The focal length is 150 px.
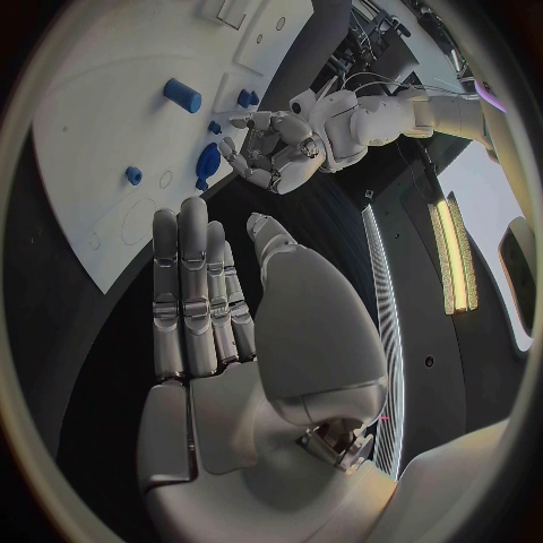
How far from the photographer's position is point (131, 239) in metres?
0.171

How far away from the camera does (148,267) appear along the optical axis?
25.6 centimetres

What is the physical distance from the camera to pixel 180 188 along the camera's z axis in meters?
0.228

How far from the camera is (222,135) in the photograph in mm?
243

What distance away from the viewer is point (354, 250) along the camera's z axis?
166.5 centimetres

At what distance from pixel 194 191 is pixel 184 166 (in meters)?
0.078

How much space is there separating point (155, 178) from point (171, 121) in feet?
0.212

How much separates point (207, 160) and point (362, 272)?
74.05 inches

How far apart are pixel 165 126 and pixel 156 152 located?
28 mm

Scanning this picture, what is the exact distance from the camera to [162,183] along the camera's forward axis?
177 millimetres

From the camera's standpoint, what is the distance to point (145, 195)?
0.510 feet

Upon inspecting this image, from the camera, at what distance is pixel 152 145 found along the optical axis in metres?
0.120

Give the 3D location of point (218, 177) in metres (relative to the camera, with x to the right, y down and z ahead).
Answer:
(-0.131, -0.202, 0.365)

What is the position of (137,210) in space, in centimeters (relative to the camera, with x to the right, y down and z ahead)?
(-17.7, -6.6, 15.5)

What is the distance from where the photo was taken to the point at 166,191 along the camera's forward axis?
7.75 inches

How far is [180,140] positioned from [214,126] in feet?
0.232

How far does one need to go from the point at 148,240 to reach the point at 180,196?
0.086m

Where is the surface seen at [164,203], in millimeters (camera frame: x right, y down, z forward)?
(-171, -90, 208)
